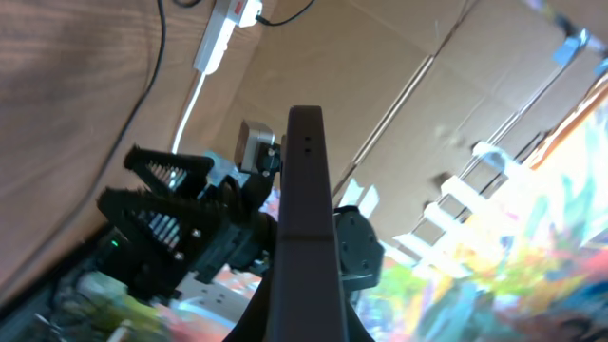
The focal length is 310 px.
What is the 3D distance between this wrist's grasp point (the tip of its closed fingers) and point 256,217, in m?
0.173

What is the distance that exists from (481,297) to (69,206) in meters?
1.305

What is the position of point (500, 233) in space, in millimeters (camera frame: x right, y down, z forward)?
(658, 208, 1032)

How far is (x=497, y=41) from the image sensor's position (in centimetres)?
80.3

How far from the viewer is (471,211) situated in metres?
1.011

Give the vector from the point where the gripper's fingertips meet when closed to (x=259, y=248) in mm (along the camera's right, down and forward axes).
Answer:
(-39, 34, 177)

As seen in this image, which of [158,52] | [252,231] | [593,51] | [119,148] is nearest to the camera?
[252,231]

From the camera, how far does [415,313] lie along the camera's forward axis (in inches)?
48.35

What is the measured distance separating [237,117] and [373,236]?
77.4cm

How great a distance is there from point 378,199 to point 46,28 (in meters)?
0.938

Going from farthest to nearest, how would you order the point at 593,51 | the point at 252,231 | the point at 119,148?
the point at 593,51, the point at 119,148, the point at 252,231

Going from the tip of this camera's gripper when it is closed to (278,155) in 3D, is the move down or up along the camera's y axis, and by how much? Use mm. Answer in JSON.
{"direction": "up", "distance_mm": 48}

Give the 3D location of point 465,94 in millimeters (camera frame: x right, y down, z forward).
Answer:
(454, -217, 865)

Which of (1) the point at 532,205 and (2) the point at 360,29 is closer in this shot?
(2) the point at 360,29

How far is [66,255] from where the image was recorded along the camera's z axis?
451 millimetres

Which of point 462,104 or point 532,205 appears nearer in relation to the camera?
point 462,104

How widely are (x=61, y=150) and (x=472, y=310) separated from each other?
4.494 ft

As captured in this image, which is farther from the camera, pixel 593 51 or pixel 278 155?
pixel 593 51

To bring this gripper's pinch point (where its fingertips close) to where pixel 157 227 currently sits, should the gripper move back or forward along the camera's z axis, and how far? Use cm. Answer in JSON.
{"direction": "forward", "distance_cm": 12.7}

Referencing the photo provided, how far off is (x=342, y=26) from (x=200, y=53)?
46.8 centimetres

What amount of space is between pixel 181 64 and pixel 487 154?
0.875 metres

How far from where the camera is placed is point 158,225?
222mm

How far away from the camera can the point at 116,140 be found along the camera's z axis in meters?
0.417

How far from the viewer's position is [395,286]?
3.873 feet

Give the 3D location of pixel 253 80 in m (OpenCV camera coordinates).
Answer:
(-0.154, -0.272, 0.919)

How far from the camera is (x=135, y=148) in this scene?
0.938 ft

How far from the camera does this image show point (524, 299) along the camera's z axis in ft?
3.721
